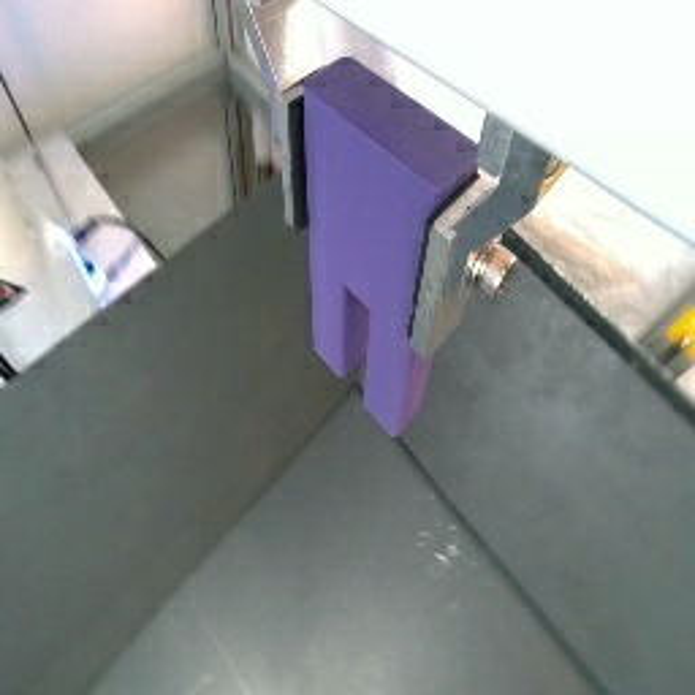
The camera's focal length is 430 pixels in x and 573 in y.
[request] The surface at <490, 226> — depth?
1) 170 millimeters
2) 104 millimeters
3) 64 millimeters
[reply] 2
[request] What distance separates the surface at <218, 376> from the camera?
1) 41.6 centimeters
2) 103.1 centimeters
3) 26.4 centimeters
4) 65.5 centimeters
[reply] 1
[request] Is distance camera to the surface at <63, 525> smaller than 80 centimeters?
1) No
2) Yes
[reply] 2
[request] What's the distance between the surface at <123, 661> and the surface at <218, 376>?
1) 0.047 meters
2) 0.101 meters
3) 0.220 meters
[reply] 3
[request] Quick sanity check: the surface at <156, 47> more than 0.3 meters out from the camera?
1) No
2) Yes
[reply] 2
